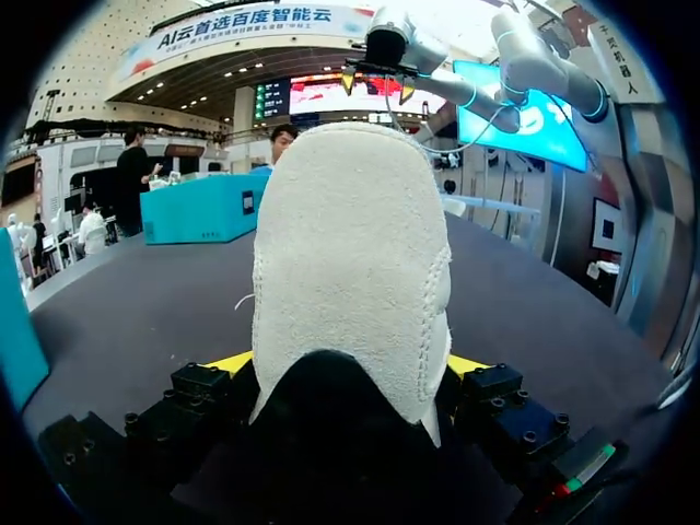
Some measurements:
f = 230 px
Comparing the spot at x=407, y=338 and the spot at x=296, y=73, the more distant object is the spot at x=296, y=73.
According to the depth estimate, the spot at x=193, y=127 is 5.316 m from the camera.
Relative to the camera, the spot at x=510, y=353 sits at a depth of 0.136 m.
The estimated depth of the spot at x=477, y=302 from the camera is 0.212 m.
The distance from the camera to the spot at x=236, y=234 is 0.457 m.
